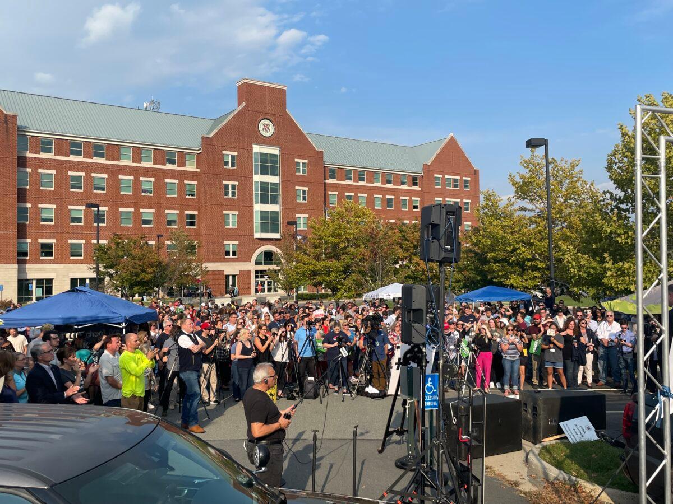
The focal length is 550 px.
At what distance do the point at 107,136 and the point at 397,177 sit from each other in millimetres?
34961

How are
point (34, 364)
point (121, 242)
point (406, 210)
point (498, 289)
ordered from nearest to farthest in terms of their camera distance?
1. point (34, 364)
2. point (498, 289)
3. point (121, 242)
4. point (406, 210)

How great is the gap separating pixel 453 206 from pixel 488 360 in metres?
6.92

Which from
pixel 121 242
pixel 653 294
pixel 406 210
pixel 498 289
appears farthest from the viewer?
pixel 406 210

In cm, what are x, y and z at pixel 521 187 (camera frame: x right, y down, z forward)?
(1238, -433, 3688)

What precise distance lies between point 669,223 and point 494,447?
1511 centimetres

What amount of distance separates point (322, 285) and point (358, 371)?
32.9 metres

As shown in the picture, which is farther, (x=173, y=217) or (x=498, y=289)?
(x=173, y=217)

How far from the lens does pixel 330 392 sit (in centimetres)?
1394

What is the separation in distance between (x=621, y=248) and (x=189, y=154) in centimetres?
4479

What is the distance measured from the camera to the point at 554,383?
589 inches

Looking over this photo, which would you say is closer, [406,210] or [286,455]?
[286,455]

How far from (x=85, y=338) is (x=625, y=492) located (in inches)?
587

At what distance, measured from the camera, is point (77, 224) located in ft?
172

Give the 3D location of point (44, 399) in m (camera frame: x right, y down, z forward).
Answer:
(-3.81, 1.93, 7.20)

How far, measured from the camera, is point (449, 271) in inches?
1730

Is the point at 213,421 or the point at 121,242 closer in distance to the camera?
the point at 213,421

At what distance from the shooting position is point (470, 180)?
75.3 m

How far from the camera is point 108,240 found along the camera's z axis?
50.0 meters

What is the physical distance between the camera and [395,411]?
39.0 ft

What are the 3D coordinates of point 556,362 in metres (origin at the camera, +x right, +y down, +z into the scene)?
(5.58, 2.81, 14.02)

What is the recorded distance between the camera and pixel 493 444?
28.6 ft

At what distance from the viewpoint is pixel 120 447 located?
315 centimetres
